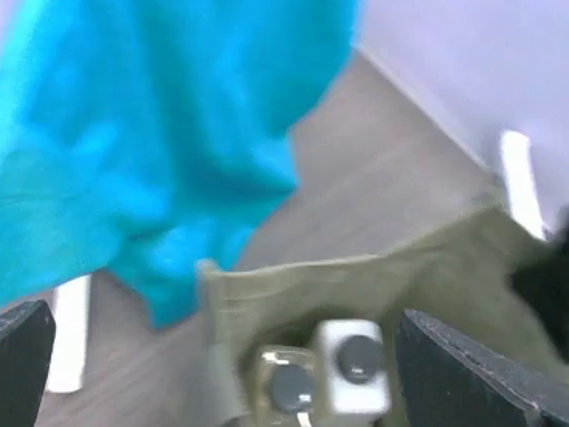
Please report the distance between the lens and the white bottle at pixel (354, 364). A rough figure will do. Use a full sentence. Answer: The estimated depth of the white bottle at pixel (354, 364) from the camera is 45 cm.
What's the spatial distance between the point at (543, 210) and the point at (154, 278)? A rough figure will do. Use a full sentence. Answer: A straight line from the point at (543, 210) to the point at (154, 278) would be 57 cm long.
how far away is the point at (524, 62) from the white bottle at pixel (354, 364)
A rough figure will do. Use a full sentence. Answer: The direct distance between the white bottle at pixel (354, 364) and the point at (524, 62) works out to 49 cm.
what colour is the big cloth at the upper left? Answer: the cloth is bright turquoise blue.
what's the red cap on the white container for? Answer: the cap is dark grey, not red
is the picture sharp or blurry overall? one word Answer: blurry
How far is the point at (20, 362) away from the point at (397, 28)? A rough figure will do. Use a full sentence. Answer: The distance separating the point at (20, 362) and the point at (397, 28) is roughly 86 cm.
